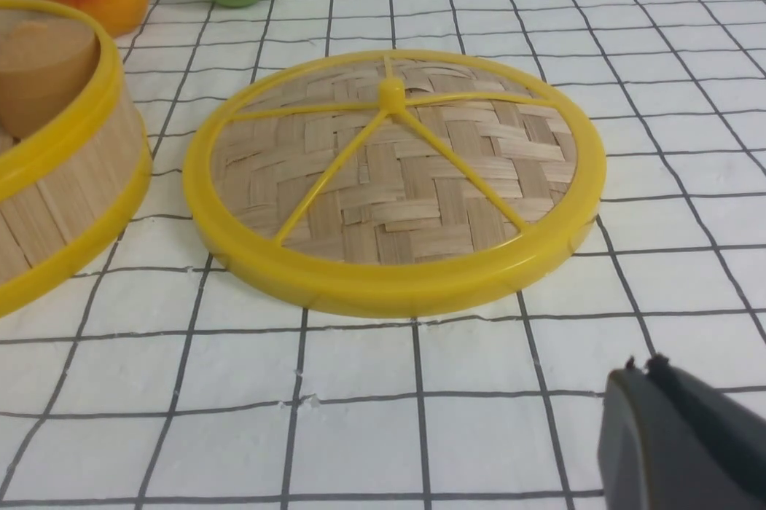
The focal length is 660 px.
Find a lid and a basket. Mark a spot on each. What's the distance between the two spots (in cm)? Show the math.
Lid: pixel (392, 178), depth ~ 31.5 cm
Basket: pixel (17, 226), depth ~ 29.0 cm
Difference across the image ~ 16.6 cm
Depth difference = 31.5 - 29.0 = 2.5 cm
Total distance = sqrt(difference across the image**2 + depth difference**2) = sqrt(16.6**2 + 2.5**2) = 16.8 cm
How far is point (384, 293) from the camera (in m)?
0.28
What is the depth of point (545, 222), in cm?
30.0
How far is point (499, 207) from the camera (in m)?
0.30
